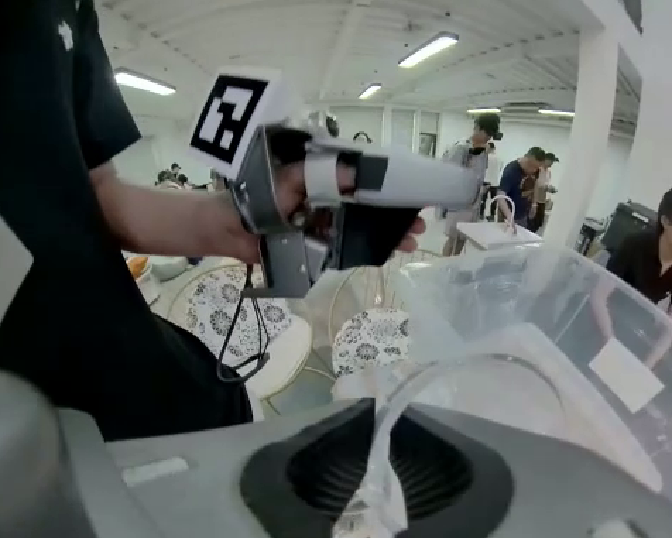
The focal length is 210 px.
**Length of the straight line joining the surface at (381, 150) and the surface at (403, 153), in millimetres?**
roughly 12 mm

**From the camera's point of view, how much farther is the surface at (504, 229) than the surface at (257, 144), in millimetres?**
roughly 1407 mm

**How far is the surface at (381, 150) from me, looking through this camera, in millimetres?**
roughly 111 mm

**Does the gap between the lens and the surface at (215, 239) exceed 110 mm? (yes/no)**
yes

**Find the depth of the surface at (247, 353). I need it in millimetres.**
roughly 797 mm

